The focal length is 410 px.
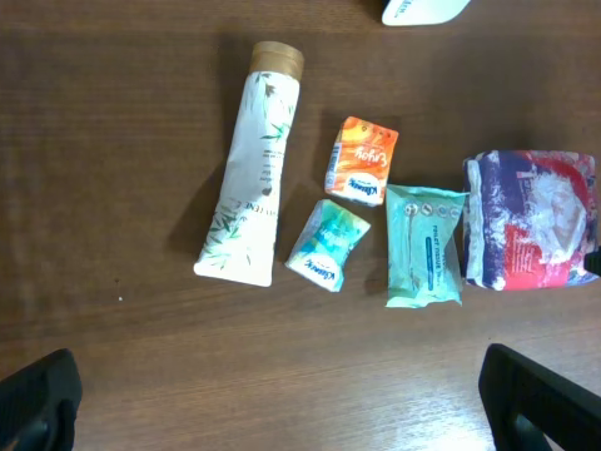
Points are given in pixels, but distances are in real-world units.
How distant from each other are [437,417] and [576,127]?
370mm

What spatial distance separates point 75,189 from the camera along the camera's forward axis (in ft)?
1.141

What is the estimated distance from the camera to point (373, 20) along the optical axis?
0.429 m

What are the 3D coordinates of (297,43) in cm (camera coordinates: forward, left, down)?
(40.6, 0.4, -18.2)

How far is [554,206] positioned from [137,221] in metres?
0.386

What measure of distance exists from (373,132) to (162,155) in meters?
0.199

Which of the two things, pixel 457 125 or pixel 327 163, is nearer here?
pixel 327 163

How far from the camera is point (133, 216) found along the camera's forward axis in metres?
0.359

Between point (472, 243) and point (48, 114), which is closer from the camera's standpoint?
point (48, 114)

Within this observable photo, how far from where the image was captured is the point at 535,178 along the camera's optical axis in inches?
15.53

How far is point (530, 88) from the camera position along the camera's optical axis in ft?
1.558

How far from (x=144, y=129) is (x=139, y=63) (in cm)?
6.2

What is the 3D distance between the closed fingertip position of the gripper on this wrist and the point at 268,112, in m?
0.285

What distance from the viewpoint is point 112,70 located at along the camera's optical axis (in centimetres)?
36.0

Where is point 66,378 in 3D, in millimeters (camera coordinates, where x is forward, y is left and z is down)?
(90, 53, 35)

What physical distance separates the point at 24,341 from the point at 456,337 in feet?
1.351

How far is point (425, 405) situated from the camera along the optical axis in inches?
16.65

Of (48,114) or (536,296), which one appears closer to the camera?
(48,114)

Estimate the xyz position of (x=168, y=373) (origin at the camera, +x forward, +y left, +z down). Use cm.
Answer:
(36.0, 11.9, 13.4)

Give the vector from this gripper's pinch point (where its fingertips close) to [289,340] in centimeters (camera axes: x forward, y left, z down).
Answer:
(29.5, 0.6, 7.6)

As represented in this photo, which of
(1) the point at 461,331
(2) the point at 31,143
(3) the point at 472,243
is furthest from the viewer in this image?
(1) the point at 461,331

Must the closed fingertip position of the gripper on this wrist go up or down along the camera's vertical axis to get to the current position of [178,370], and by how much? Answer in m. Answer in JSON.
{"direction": "down", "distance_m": 0.097}

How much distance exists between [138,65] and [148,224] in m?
0.147

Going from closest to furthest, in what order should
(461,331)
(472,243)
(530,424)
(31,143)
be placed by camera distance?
(530,424)
(31,143)
(472,243)
(461,331)

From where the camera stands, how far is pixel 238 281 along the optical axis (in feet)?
1.184

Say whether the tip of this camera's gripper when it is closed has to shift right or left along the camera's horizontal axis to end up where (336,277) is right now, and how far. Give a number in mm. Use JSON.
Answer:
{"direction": "right", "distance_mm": 37}

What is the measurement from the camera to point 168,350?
14.21 inches
